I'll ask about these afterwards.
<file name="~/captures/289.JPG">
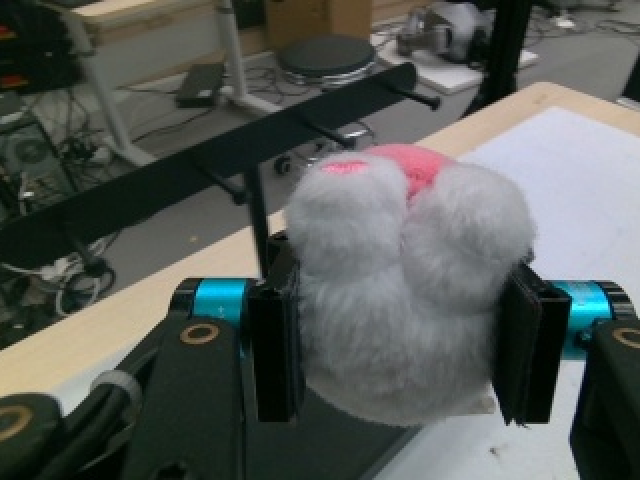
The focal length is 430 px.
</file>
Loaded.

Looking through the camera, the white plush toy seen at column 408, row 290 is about 0.08 m away.
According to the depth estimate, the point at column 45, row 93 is 2.34 m from the camera.
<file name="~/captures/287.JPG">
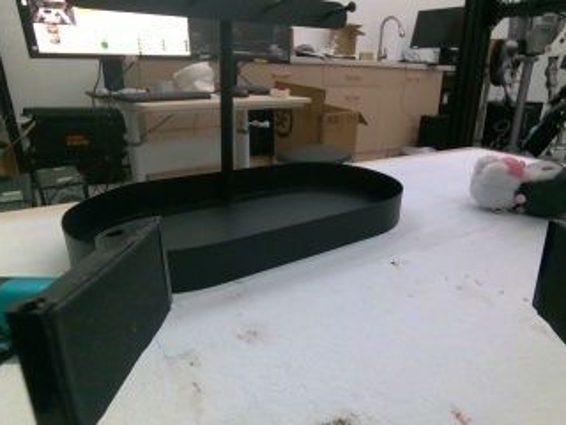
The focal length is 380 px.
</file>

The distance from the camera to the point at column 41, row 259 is 0.29 m.
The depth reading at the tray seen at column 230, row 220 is 0.36 m.
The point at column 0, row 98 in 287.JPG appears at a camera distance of 2.33 m.
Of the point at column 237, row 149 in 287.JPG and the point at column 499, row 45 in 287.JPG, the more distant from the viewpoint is the point at column 499, row 45 in 287.JPG.
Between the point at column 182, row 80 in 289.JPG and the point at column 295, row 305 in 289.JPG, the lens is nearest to the point at column 295, row 305 in 289.JPG.
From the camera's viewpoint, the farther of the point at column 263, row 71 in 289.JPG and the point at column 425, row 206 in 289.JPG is the point at column 263, row 71 in 289.JPG.
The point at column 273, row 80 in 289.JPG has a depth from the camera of 2.34 m.
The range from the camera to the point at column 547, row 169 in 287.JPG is 0.36 m.
